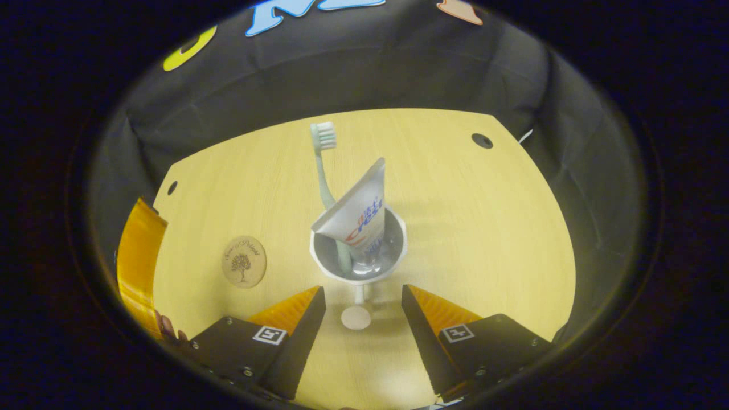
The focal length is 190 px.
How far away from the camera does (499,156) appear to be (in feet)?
0.931

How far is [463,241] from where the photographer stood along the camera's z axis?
8.74 inches

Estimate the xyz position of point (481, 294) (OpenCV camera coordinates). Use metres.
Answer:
(0.157, 0.106, 0.189)

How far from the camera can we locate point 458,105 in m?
0.381

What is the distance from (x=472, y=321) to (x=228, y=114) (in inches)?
27.24

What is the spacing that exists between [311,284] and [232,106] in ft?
1.883

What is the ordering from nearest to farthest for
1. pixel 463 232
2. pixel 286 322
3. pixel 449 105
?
1. pixel 286 322
2. pixel 463 232
3. pixel 449 105

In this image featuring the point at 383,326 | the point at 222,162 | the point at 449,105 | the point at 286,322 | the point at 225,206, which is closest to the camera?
the point at 286,322

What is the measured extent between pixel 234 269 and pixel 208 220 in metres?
0.130

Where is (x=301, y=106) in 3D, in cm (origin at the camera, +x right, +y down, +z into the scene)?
(-15.6, -35.1, 39.4)

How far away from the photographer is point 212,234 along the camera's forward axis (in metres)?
0.246

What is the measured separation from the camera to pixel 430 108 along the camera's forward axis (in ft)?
1.327

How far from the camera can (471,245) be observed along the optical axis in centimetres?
21.9

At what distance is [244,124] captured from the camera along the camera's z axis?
0.413m

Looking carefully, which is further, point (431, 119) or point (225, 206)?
point (431, 119)

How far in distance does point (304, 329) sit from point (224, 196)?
31.2 cm

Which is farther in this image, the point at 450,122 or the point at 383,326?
the point at 450,122

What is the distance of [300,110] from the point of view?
405 mm

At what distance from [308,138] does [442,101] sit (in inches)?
15.05

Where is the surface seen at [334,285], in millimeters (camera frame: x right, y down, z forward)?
(-31, 84, 211)

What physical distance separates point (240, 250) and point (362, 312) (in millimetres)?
213

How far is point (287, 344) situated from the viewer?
6.5cm

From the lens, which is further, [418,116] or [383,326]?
[418,116]
